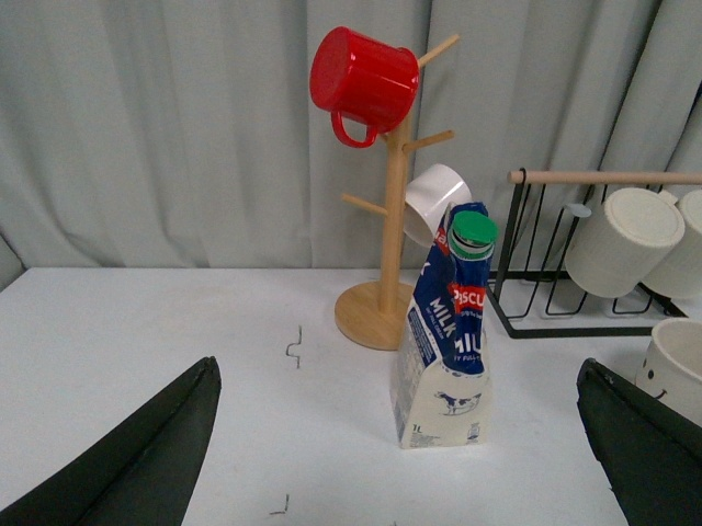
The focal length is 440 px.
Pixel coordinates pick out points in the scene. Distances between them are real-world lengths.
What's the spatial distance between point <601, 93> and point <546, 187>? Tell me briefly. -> Roughly 4.5 in.
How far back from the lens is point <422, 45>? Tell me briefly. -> Maybe 17.7 in.
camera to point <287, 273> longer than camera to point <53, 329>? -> Yes.
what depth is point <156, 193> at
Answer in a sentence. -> Its depth is about 21.4 in.
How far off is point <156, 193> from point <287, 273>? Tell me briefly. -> Approximately 7.9 in.
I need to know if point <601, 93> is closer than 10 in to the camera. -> No.
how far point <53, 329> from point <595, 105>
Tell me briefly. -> Looks like 26.5 in.
